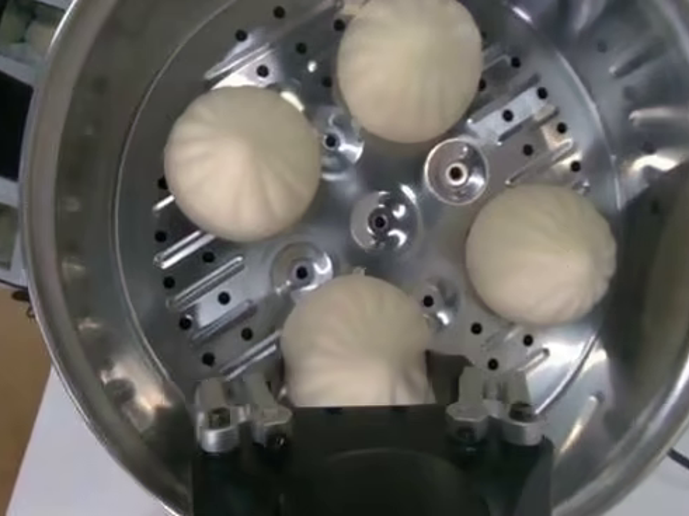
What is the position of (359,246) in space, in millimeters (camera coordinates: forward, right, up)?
(257, 8, 6)

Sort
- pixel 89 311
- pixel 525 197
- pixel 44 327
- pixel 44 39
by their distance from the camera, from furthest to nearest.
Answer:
pixel 44 39, pixel 525 197, pixel 89 311, pixel 44 327

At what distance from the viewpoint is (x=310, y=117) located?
25.8 centimetres

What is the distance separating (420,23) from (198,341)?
192 mm

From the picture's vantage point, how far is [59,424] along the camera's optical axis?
0.387m

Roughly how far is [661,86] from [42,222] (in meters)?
0.279

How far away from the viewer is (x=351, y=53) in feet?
0.713

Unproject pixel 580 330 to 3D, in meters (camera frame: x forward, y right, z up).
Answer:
(0.256, 0.132, -0.040)

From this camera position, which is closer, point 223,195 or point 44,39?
point 223,195

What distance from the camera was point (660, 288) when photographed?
0.746ft

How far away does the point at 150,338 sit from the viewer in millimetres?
240

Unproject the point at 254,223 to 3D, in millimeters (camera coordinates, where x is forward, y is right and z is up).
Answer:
(221, -43, 16)

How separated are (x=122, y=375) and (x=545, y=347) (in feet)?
0.720

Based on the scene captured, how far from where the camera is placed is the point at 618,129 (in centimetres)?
24.6

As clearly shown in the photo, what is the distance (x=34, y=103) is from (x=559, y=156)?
9.94 inches

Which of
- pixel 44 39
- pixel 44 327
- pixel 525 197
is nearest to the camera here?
pixel 44 327

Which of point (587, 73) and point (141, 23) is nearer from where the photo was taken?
point (141, 23)

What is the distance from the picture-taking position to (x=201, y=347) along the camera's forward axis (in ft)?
0.819

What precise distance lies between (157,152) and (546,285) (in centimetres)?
21.0

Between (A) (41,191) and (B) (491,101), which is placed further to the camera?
(B) (491,101)

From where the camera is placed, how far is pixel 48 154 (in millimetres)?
181

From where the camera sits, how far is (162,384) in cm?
23.4

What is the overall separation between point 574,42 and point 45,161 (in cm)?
25.4
